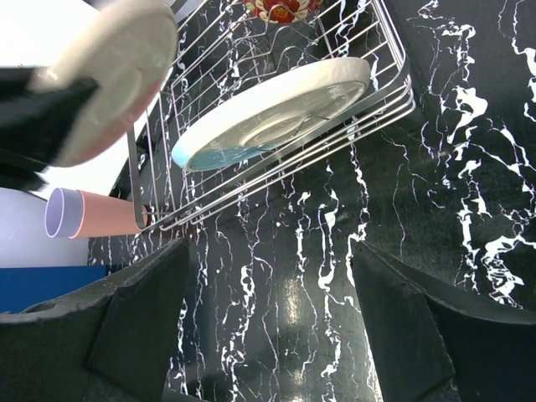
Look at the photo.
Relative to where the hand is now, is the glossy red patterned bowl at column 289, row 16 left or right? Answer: The glossy red patterned bowl at column 289, row 16? right.
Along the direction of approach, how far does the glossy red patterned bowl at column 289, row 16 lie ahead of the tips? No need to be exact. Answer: 35 cm from the fingertips.
